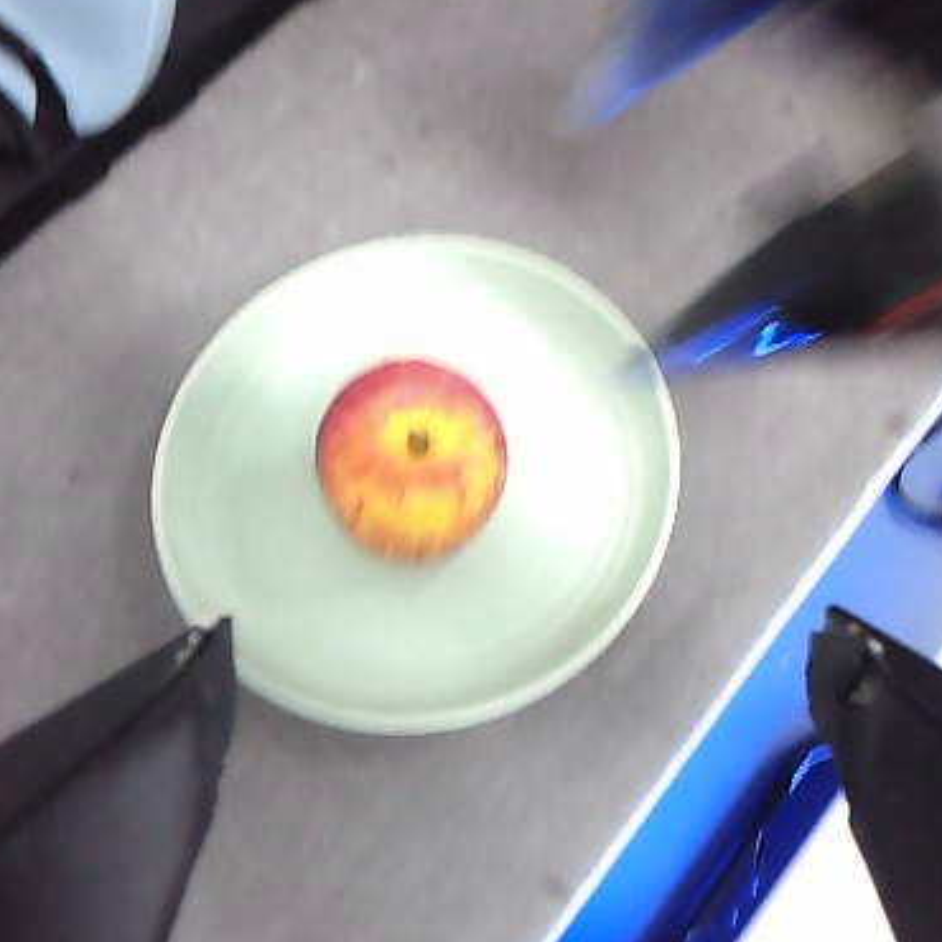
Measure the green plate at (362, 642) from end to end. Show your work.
Actual span ≈ 20.0 cm
Edge pixels: (154, 485), (678, 485)
Span in the image = 678 − 154 = 524 px
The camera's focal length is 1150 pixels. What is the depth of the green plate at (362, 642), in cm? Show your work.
Depth = focal length × actual span ÷ span in the image = 1150 × 20.0 ÷ 524 = 43.9 cm
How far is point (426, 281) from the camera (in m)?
0.48
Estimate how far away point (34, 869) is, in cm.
8.9
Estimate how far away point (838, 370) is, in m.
0.47
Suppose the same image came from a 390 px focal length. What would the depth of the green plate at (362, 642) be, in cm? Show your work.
Depth = focal length × actual span ÷ span in the image = 390 × 20.0 ÷ 524 = 14.9 cm
